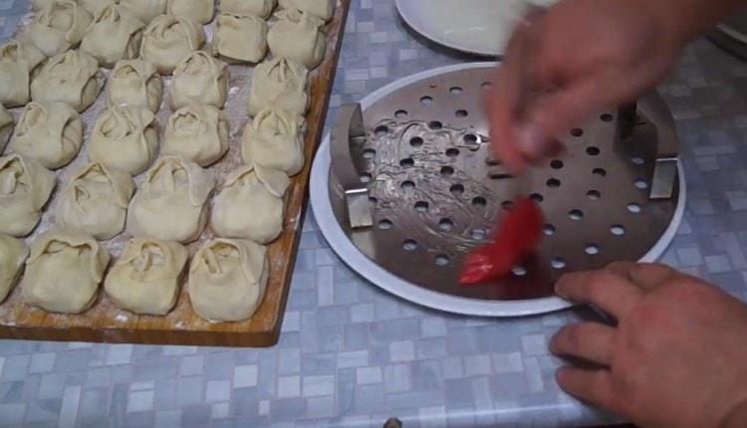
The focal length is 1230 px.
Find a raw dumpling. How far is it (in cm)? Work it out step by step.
Location: (64, 271)
Endpoints: (36, 306), (92, 237)
Size in pixels = sqrt((92 - 36)**2 + (306 - 237)**2) = 89 px
Real size ~ 6.3 cm
Distance = focal length * real size / size in pixels = 1230 * 6.3 / 89 = 87.1 cm
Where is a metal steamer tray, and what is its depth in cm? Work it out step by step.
Location: (457, 194)
Endpoints: (311, 188), (681, 197)
Size in pixels = sqrt((681 - 311)**2 + (197 - 188)**2) = 370 px
Real size ~ 27.4 cm
Distance = focal length * real size / size in pixels = 1230 * 27.4 / 370 = 91.1 cm
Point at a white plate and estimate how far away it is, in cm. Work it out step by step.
Location: (408, 287)
Endpoints: (313, 200), (653, 260)
Size in pixels = sqrt((653 - 313)**2 + (260 - 200)**2) = 345 px
Real size ~ 24.3 cm
Distance = focal length * real size / size in pixels = 1230 * 24.3 / 345 = 86.6 cm
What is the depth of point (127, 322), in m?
0.862
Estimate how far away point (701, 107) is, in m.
0.985
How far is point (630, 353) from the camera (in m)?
0.770
